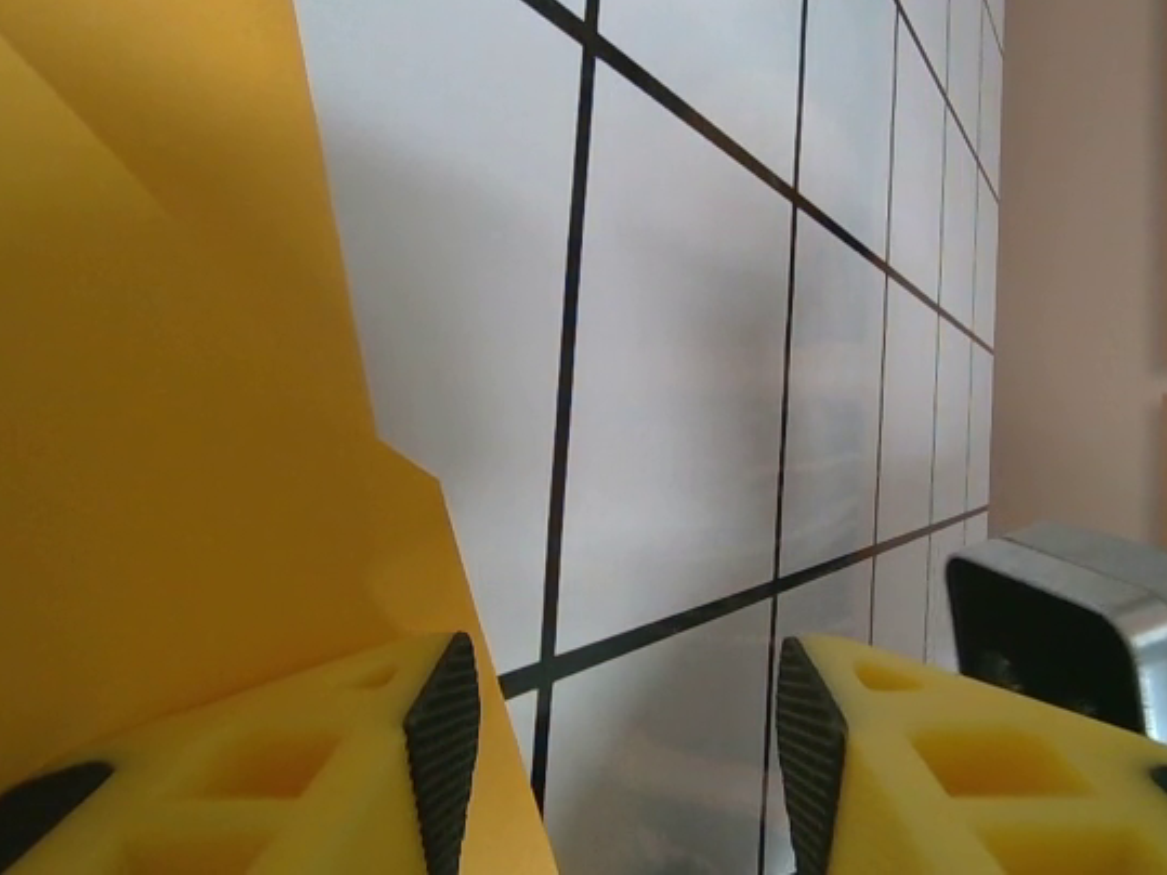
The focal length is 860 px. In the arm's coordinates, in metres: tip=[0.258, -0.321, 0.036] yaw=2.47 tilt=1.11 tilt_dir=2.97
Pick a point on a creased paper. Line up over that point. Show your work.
Creased paper: at (141, 375)
Where the gripper would land: (455, 635)
Error right in the image ≈ -0.039 m
Error up in the image ≈ 0.033 m
Image right, in the arm's axes = (cos(yaw), sin(yaw)) = (cos(2.47), sin(2.47)) = (-0.783, 0.622)
Image up, in the arm's axes = (-sin(yaw), cos(yaw)) = (-0.622, -0.783)
Move = error right * image right + error up * image up = -0.039 * (-0.783, 0.622) + 0.033 * (-0.622, -0.783) = (0.010, -0.050) m
Goal = tip + move = (0.258, -0.321) + (0.010, -0.050) = (0.268, -0.371) m
Length of the move = sqrt(0.010^2 + (-0.050)^2) = 0.051 m
Already lined up (within 0.02 m)? 0.051 >= 0.02, so no
